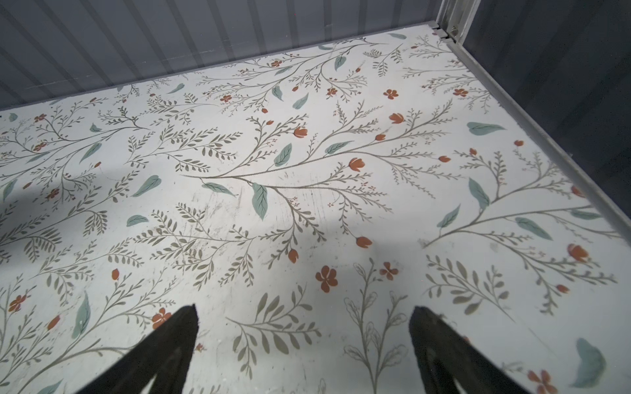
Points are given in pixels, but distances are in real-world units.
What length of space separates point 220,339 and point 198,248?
73 millimetres

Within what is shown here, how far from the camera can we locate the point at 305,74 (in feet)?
1.04

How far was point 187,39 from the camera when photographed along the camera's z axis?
364 millimetres

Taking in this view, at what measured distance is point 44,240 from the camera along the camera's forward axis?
0.22 metres

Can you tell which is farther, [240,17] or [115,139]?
[240,17]

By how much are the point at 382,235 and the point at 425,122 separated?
0.461ft

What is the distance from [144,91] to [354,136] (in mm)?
327

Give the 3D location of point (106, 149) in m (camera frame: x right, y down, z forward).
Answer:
(-0.251, -0.051, 0.278)

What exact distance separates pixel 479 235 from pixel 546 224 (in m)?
0.05

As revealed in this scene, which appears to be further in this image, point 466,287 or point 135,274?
point 135,274

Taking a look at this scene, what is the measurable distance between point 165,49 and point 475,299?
1.669 ft

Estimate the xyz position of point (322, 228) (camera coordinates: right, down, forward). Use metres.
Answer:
(0.015, 0.029, 0.193)

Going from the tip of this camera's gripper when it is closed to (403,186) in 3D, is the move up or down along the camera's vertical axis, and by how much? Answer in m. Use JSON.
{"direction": "up", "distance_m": 0.057}

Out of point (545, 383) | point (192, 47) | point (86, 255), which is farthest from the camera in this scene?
point (192, 47)

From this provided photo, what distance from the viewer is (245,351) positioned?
15.3 centimetres

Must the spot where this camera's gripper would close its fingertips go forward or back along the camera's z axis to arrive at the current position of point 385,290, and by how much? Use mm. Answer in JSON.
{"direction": "forward", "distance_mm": 68}

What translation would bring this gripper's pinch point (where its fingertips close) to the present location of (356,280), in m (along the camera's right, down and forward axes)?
(0.038, 0.011, 0.073)

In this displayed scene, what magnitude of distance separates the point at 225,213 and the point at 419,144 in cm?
20.6

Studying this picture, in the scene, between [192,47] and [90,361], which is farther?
[192,47]

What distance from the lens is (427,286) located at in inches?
6.35

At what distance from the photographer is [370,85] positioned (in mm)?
288

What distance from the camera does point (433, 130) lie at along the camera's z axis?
0.24 meters

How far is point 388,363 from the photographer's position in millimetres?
141

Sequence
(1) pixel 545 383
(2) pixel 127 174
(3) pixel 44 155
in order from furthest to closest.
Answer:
(3) pixel 44 155 → (2) pixel 127 174 → (1) pixel 545 383

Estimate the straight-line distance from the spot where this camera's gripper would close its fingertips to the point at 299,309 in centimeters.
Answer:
7.3

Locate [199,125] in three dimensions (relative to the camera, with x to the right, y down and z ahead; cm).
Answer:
(-13.6, -8.0, 28.2)

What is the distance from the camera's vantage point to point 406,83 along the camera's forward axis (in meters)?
0.28
